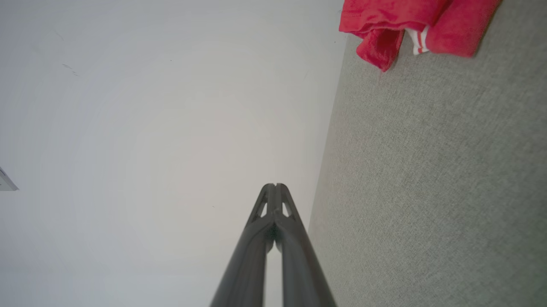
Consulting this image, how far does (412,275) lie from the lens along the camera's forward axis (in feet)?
0.54

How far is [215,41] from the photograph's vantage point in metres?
0.51

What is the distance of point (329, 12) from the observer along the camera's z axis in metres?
0.50

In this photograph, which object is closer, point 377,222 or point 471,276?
point 471,276

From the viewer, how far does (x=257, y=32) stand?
51.1 cm

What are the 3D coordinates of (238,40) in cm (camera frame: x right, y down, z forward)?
(-8.1, -28.1, 51.5)

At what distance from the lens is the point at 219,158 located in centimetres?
61.2

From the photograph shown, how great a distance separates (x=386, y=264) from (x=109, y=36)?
0.67 m

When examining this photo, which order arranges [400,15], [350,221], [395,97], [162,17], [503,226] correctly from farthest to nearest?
[162,17] > [350,221] > [395,97] > [400,15] > [503,226]

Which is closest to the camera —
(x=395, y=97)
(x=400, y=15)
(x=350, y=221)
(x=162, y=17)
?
(x=400, y=15)

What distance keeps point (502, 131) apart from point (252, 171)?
1.863ft

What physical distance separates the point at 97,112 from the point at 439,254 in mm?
703

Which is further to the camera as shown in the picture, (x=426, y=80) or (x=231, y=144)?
(x=231, y=144)

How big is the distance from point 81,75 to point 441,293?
28.35 inches

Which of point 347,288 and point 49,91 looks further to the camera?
point 49,91

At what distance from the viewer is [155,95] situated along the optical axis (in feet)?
1.76

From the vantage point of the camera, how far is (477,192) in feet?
0.37

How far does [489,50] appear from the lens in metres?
0.10

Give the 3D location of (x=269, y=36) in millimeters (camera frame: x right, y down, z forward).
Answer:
(-4, -294, 518)

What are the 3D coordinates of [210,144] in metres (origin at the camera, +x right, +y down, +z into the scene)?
(-0.170, -0.028, 0.593)

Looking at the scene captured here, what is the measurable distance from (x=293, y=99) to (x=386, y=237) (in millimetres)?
428

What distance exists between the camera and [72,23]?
43.5 cm

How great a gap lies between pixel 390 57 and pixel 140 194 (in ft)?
2.42
